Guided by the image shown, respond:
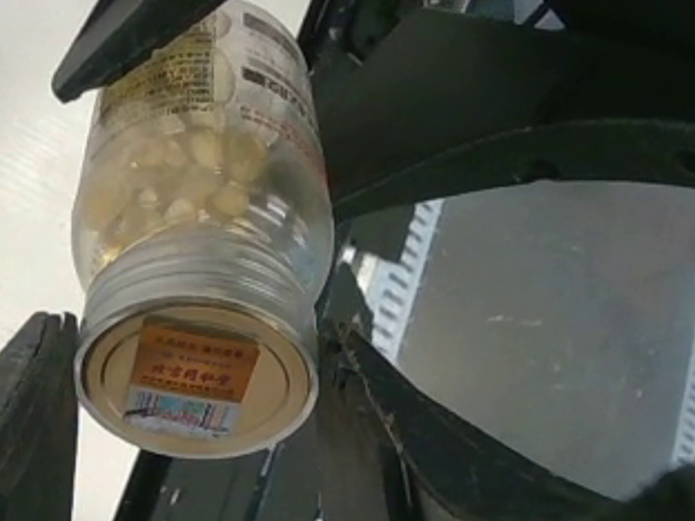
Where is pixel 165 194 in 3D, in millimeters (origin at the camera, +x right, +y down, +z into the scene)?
(-31, -11, 148)

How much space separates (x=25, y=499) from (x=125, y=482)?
342 millimetres

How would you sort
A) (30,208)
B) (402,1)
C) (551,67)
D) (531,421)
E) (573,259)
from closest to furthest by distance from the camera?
1. (551,67)
2. (30,208)
3. (402,1)
4. (531,421)
5. (573,259)

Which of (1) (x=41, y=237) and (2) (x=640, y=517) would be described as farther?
(1) (x=41, y=237)

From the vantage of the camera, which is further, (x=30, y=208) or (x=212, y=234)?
(x=30, y=208)

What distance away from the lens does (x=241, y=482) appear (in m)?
0.454

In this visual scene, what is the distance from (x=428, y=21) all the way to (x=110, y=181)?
0.097 m

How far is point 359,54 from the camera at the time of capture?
51.7cm

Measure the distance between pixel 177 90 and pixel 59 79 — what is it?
3.8 cm

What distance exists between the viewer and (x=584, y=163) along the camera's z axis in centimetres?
17.1

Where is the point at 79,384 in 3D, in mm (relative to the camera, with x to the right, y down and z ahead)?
(-37, 17, 117)

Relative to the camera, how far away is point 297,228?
15.4 cm

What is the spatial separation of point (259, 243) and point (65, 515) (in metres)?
0.054

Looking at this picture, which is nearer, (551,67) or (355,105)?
(551,67)

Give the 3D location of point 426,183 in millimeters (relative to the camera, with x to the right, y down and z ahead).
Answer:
(16, -16, 189)

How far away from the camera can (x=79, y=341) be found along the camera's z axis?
5.03 inches

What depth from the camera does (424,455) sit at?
0.292 feet

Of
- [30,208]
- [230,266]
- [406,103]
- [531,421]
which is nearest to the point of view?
[230,266]

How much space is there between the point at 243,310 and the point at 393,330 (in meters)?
0.409

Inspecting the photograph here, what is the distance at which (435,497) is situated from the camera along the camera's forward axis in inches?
2.94

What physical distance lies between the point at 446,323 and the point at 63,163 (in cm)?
27.8

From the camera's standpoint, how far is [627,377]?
720mm

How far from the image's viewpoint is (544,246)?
64.9cm
